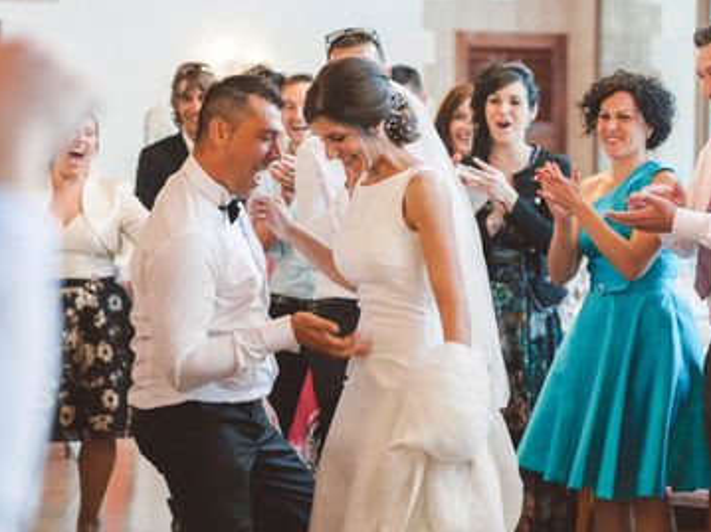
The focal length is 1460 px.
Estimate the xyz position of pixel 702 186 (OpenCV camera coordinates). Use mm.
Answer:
(944, -216, 3952)

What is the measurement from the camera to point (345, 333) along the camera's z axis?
473 centimetres

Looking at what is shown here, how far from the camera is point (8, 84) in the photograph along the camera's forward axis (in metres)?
0.86

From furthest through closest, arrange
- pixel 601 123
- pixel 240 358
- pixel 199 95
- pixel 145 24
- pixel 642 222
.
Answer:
pixel 145 24
pixel 199 95
pixel 601 123
pixel 642 222
pixel 240 358

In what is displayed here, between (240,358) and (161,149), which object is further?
(161,149)

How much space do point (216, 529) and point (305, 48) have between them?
8070 mm

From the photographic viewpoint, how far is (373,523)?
3.25 m

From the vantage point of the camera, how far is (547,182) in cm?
402

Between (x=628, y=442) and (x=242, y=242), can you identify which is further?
(x=628, y=442)

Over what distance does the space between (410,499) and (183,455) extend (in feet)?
1.69

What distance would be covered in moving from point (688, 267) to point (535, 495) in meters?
3.17

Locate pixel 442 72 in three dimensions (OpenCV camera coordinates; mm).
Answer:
(661, -1472, 11041)

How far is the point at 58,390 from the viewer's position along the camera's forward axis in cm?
539

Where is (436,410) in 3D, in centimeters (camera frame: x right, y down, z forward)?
(18, 32, 322)

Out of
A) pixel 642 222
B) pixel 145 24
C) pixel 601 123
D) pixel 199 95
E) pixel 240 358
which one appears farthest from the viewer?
pixel 145 24

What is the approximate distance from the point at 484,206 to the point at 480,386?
62.1 inches

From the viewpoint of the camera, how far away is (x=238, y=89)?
3318 mm

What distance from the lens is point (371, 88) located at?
3.39m

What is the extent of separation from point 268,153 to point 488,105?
1.65 meters

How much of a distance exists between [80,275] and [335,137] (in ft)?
7.17

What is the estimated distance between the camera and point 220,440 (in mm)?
3265

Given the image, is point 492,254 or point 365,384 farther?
point 492,254

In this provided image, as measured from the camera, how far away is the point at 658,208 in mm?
3720
